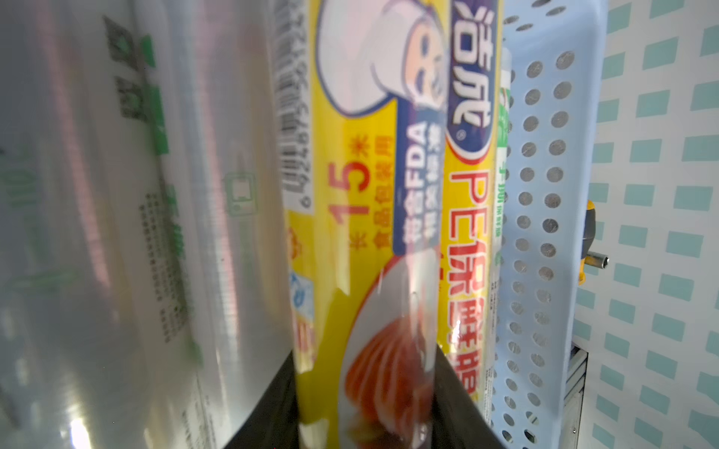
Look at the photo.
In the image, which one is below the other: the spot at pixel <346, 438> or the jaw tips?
The spot at pixel <346, 438> appears below the jaw tips in the image.

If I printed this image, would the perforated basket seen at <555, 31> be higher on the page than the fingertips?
Yes.

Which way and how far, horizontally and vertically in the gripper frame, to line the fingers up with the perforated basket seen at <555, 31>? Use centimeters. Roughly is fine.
It's 10 centimeters to the right and 11 centimeters up.

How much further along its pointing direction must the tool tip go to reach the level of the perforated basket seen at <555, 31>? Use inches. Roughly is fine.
The perforated basket seen at <555, 31>: 4 inches.

